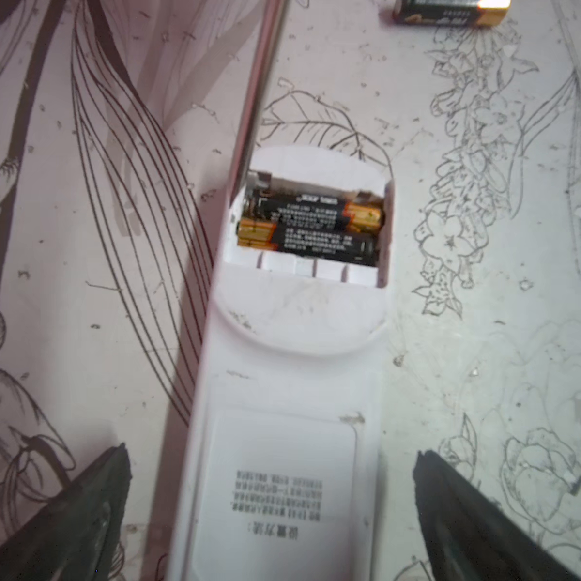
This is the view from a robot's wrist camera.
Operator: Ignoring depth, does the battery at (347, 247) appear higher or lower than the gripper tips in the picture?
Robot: higher
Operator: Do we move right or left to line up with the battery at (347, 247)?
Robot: right
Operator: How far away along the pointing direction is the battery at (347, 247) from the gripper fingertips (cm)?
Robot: 3.5cm
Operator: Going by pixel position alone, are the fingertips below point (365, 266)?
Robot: yes
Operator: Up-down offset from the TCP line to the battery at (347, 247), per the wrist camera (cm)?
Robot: up 5.1cm
